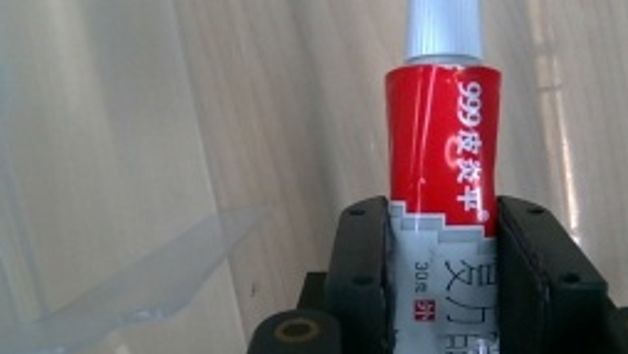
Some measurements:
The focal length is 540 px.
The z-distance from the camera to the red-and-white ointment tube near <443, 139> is 85 millimeters.
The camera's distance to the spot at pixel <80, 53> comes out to 158 millimeters.
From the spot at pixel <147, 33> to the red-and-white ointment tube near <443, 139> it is 102 millimeters.
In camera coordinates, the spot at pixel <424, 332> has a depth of 83 millimeters.
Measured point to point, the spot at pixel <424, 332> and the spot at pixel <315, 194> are 79 millimeters apart.
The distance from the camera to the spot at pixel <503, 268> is 83 millimeters.
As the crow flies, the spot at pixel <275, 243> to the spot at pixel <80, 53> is 74 millimeters.
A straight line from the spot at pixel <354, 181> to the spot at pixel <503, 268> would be 77 millimeters long.
